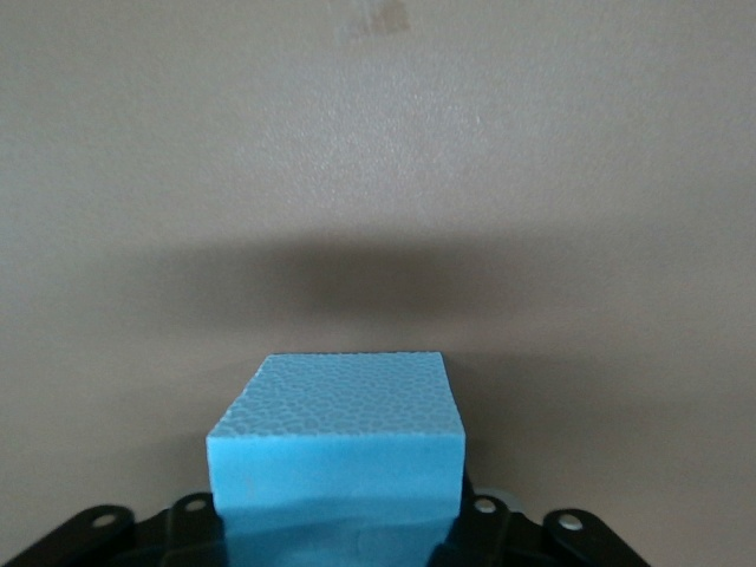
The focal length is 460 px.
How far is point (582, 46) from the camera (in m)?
0.14
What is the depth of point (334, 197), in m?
0.14
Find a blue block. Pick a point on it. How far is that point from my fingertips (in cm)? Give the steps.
Where the fingertips would meet: pixel (352, 461), depth ≈ 16.4 cm
Blue block: pixel (337, 451), depth ≈ 10.4 cm
Ahead = object depth − fingertip depth = 10.4 − 16.4 = -6.0 cm
Right of the fingertips ≈ 0.0 cm
Down from the fingertips ≈ -2.5 cm
Distance = √(ahead² + right² + down²) = √((-6.0)² + 0.0² + (-2.5)²) = 6.5 cm
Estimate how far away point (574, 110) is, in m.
0.14
